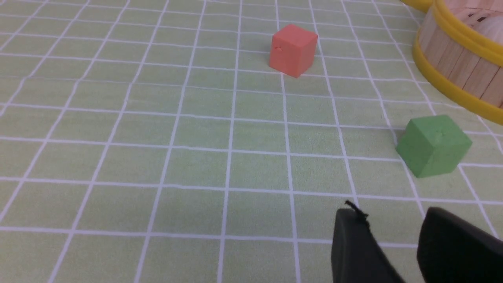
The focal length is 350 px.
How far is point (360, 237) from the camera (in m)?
0.096
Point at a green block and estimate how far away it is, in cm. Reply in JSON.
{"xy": [434, 146], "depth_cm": 26.3}
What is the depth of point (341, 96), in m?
0.353
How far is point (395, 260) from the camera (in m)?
0.230
